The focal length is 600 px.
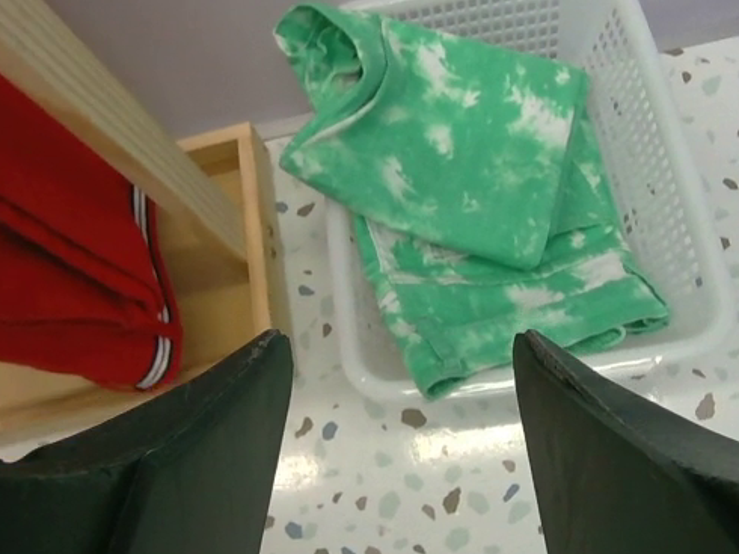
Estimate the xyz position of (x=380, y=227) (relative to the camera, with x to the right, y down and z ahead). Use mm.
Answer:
(9, -38, 457)

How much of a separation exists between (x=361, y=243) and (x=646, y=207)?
22.8cm

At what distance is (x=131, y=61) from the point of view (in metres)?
0.545

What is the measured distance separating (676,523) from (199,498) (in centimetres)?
6.3

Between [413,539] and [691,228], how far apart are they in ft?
1.006

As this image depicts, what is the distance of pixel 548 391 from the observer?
113 millimetres

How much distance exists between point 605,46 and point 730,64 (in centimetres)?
14.5

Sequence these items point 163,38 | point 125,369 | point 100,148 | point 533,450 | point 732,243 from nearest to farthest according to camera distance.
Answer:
point 533,450
point 100,148
point 125,369
point 732,243
point 163,38

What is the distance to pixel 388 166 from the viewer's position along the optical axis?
0.452 m

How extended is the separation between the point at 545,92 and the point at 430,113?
0.332ft

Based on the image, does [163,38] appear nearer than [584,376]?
No

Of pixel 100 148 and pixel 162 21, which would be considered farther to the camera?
pixel 162 21

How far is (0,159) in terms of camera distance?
311 millimetres

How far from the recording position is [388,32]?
18.47 inches

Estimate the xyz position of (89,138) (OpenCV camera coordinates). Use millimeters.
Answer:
(-150, -75, 325)

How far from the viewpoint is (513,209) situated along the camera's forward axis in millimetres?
451

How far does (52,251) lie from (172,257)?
25.3 centimetres

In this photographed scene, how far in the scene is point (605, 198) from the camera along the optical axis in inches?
19.43

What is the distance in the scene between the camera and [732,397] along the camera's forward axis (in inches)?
17.35

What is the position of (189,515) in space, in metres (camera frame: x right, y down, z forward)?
(-0.025, 0.033, 0.083)

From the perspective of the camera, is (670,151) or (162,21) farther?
(162,21)

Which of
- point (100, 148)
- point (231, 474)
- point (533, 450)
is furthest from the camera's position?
point (100, 148)

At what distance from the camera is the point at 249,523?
0.113m
